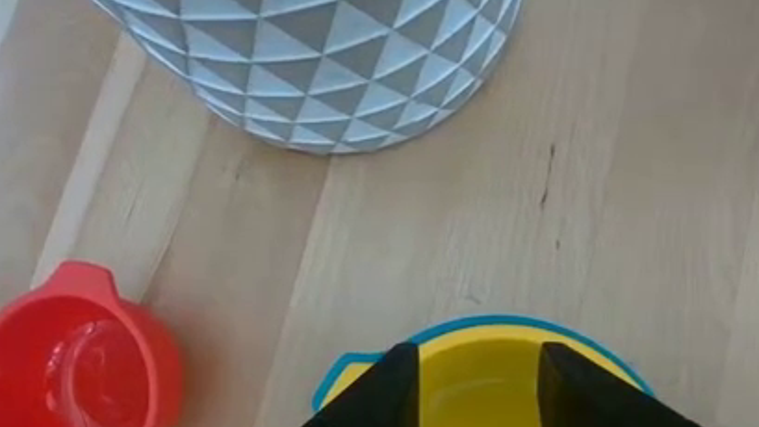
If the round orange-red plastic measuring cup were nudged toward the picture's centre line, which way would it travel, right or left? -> Right
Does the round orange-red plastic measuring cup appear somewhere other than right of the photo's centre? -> Yes
